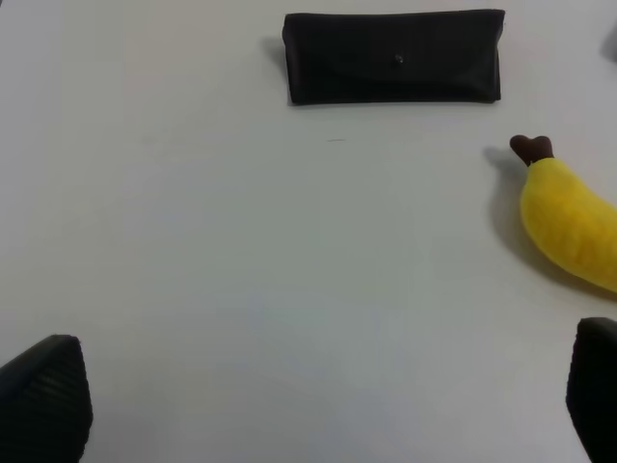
The approach depth from the fingertips to the banana seen at [569, 221] is about 23.8 centimeters.
With respect to the gripper tips, the lateral displacement of the banana seen at [569, 221] is 15.9 centimeters to the right.
